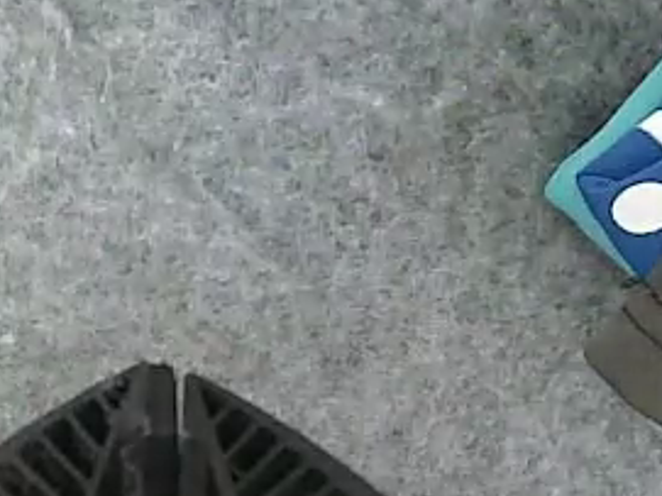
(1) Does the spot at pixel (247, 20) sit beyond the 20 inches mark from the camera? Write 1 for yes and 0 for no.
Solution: 0
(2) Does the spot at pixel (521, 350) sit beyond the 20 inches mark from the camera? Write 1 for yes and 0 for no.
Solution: 0
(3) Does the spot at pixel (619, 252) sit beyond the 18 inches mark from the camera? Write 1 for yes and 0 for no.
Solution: 0
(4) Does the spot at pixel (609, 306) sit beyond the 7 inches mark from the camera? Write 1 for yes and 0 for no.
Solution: 1
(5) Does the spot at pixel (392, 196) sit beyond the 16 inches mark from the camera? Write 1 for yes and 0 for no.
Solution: 0
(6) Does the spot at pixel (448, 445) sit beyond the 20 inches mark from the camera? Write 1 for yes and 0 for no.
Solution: 0
